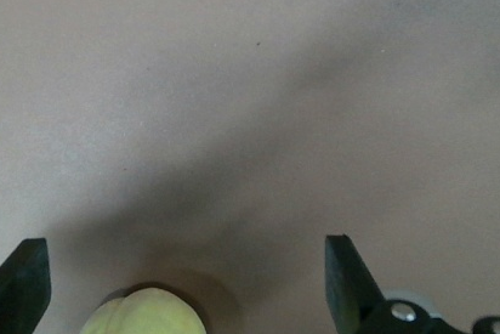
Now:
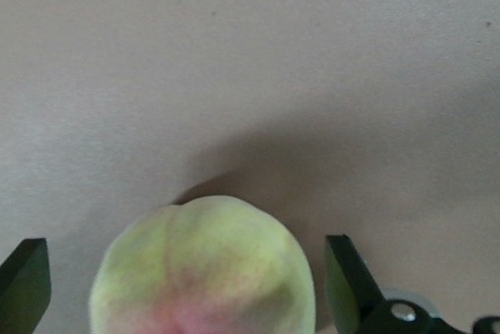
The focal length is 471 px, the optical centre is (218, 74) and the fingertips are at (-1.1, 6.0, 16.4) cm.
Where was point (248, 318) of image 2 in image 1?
out of view
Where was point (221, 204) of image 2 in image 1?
[141, 304]
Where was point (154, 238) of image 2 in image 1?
out of view
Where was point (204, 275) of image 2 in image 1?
out of view
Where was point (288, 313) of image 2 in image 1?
out of view
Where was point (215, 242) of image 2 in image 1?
out of view
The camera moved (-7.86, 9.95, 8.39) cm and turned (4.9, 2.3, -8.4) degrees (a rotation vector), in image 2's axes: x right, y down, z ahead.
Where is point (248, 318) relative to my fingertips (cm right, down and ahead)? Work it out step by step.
In image 1: out of view, so can't triangulate
Depth by eye ≈ 14.9 cm
Right of the camera = (x - centre x) * depth / focal length = (248 - 218) * 14.9 / 471 = 0.9 cm
Down from the camera = (y - centre y) * depth / focal length = (318 - 74) * 14.9 / 471 = 7.7 cm
From the fingertips = (right, down, depth) - fingertips = (0.9, 7.7, 14.9) - (-1.1, 6.0, 16.4) = (2.0, 1.7, -1.5) cm
Between the fingers? maybe
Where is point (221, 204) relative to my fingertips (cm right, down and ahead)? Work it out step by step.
In image 1: (141, 304)
Lens distortion: small
With the camera's turn undone = (141, 304) rotated by (-4.9, -2.3, 8.4) degrees = (80, 342)
Parallax in x = 80 - 221 = -141 px
Pixels from centre = 80 - 218 = -138 px
Depth = (focal length * move right - pixels from centre * move ahead) / parallax = (471 * (-7.86) - (-138) * 8.39) / (-141) = (-3702.06 - (-1157.82)) / (-141) = -2544.24 / (-141) = 18.0 cm
Right of the camera = (x - centre x) * depth / focal length = (221 - 218) * 18.0 / 471 = 0.1 cm
Down from the camera = (y - centre y) * depth / focal length = (204 - 74) * 18.0 / 471 = 5.0 cm
From the fingertips = (right, down, depth) - fingertips = (0.1, 5.0, 18.0) - (-1.1, 6.0, 16.4) = (1.2, -1.0, 1.6) cm
Between the fingers? no
